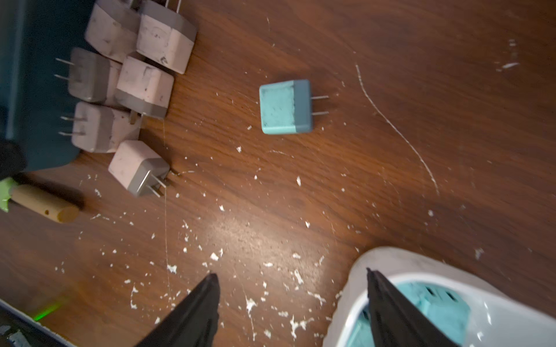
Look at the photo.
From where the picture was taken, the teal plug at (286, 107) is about 16 centimetres away.
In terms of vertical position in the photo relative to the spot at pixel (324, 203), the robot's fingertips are further down.
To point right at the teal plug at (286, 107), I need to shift 0 centimetres to the right and 6 centimetres up.
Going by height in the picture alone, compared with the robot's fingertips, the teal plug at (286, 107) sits higher.
